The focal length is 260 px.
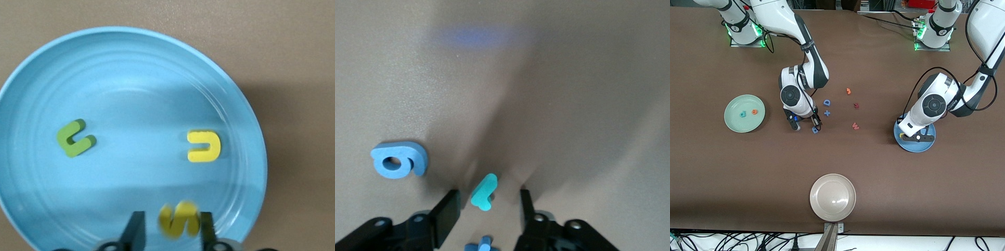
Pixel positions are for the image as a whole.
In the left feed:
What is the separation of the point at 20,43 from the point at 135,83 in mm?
89

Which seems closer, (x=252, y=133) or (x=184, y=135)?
(x=252, y=133)

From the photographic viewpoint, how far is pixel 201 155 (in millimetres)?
189

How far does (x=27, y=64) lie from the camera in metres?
0.174

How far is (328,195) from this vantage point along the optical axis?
0.196 metres

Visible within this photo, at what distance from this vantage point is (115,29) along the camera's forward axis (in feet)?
0.525

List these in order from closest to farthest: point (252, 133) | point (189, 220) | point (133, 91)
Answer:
point (189, 220), point (252, 133), point (133, 91)

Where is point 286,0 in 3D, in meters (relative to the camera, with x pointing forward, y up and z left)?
(0.166, 0.082, -0.078)

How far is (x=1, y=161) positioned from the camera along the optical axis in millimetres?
199

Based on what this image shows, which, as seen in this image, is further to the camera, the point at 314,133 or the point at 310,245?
the point at 310,245

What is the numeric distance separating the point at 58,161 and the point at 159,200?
8.5cm

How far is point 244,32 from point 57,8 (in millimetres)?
131

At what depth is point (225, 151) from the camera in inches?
7.50

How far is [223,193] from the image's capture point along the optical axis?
197 millimetres

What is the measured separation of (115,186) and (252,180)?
0.106 meters

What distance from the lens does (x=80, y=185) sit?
0.706 ft

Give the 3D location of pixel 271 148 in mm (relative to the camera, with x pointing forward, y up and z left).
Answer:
(193, -17, -79)

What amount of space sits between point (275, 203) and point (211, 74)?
0.118 m

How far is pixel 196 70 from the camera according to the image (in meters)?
0.170

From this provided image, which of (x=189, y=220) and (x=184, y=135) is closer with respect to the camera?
(x=189, y=220)

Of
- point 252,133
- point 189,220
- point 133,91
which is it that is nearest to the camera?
point 189,220

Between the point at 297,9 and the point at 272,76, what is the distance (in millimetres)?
46

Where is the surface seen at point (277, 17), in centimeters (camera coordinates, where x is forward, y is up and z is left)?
(17.0, 7.2, -7.4)
